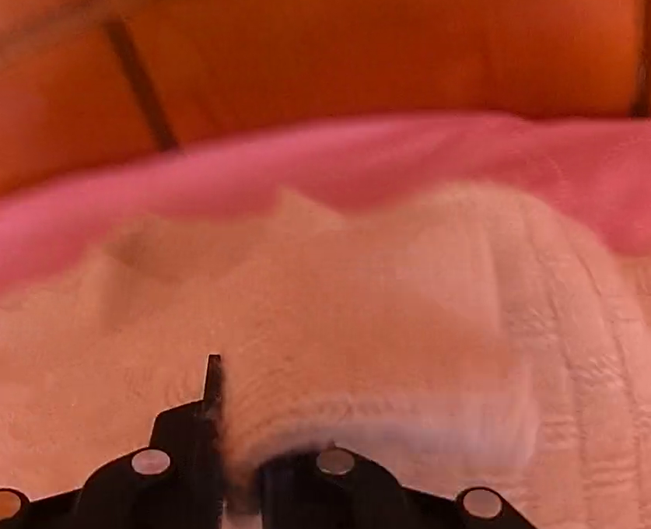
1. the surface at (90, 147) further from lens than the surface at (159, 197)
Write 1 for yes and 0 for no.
1
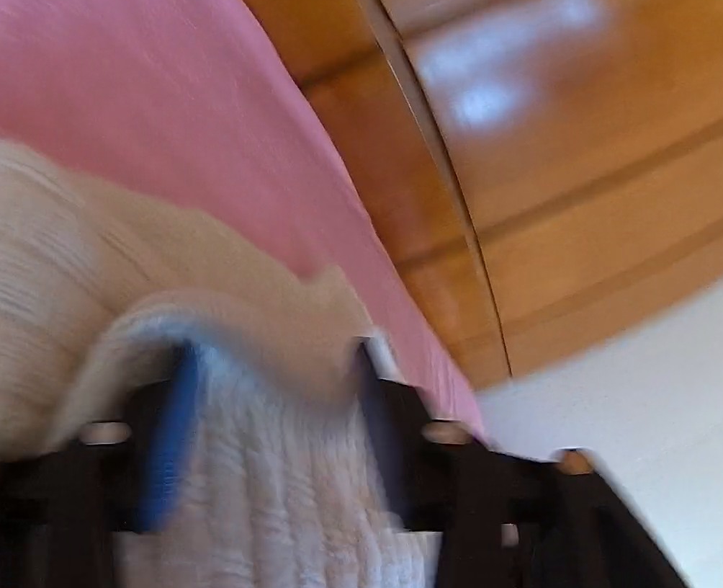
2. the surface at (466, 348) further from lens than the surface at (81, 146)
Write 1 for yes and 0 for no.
1
